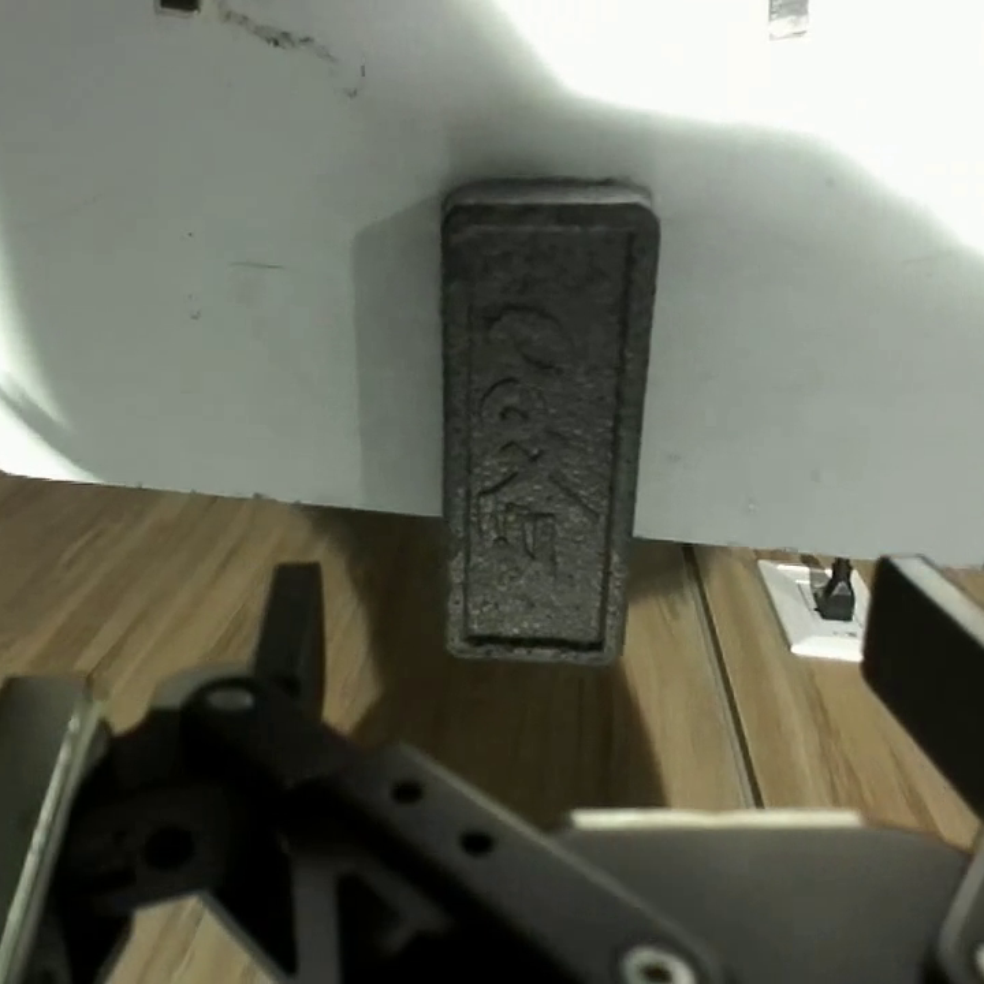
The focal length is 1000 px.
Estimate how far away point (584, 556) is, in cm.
25.8
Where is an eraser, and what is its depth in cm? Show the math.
Position in the image: (545, 439)
Endpoints: (550, 183), (550, 662)
Size in pixels = 662 - 183 = 479 px
Real size ~ 12.3 cm
Depth = focal length * real size / size in pixels = 1000 * 12.3 / 479 = 25.7 cm
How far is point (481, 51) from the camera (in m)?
0.241
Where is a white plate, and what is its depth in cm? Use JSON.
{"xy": [826, 640], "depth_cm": 77.0}
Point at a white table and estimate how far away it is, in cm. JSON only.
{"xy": [161, 330], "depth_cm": 28.2}
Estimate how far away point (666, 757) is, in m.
0.631
